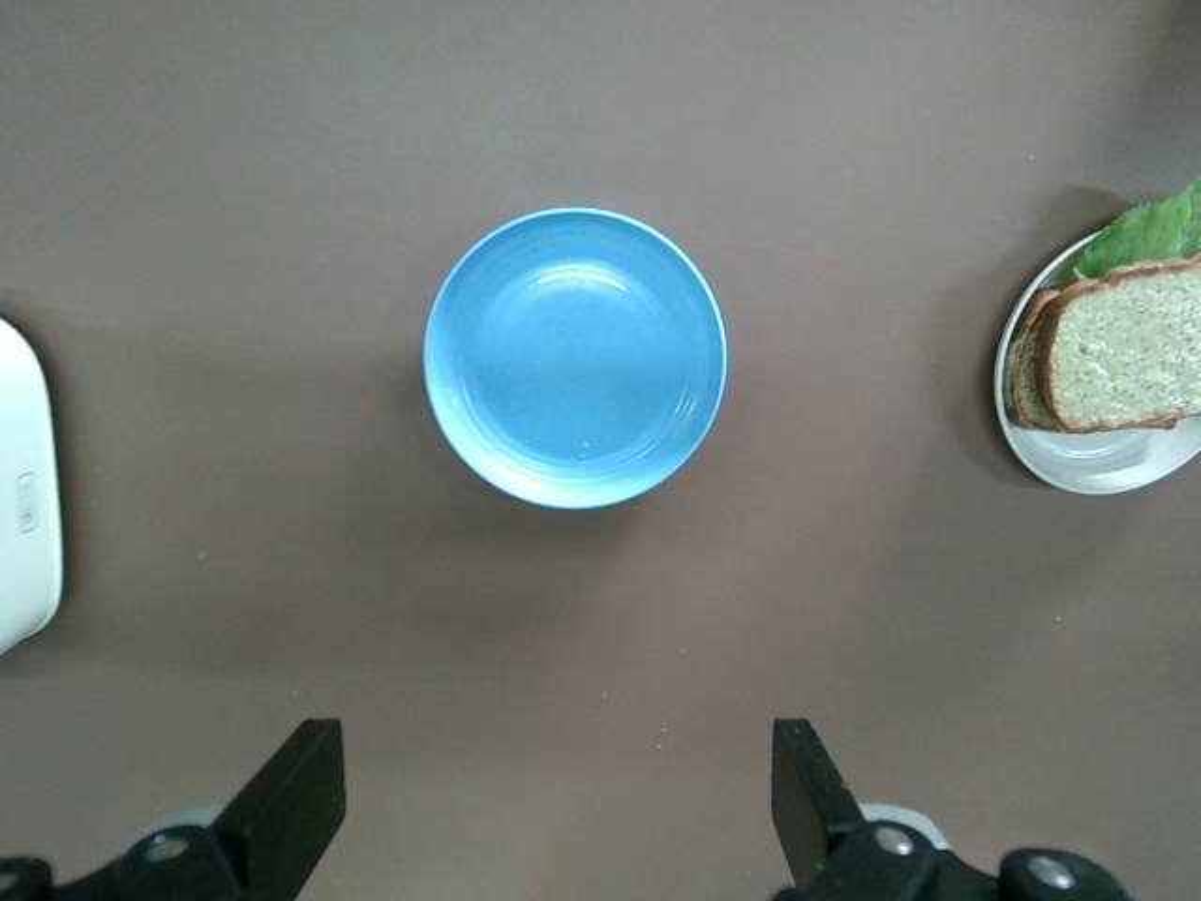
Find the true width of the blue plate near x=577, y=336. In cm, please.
19.8

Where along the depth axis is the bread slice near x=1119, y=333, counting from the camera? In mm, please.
482

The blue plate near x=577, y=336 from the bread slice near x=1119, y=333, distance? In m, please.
0.363

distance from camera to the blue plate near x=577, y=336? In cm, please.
49.3

